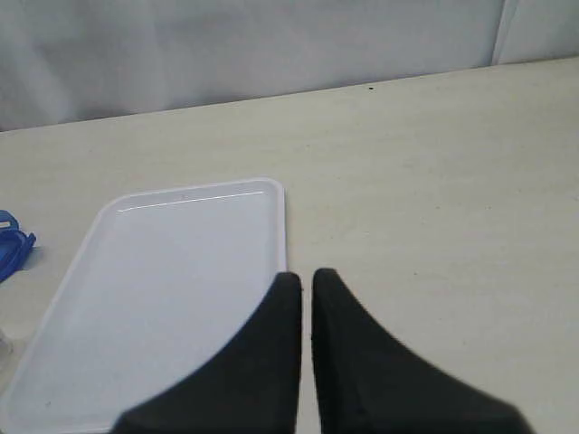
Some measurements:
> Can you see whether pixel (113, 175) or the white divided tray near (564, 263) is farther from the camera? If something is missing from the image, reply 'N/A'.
N/A
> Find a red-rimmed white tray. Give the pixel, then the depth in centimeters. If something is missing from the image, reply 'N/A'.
N/A
